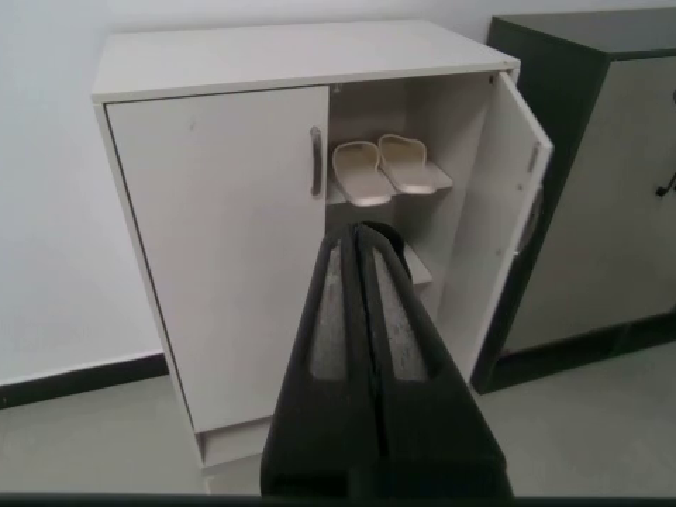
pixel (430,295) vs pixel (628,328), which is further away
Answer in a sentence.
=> My answer is pixel (628,328).
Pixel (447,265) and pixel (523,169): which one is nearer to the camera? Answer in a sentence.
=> It looks like pixel (523,169) is nearer.
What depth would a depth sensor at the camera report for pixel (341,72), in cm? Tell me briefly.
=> Maybe 51.8 centimetres.
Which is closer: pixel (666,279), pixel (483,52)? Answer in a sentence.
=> That would be pixel (483,52).
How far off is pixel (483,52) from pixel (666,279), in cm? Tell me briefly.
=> About 77.0 centimetres, straight-line.
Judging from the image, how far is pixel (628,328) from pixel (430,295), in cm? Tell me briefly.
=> About 61.3 centimetres.
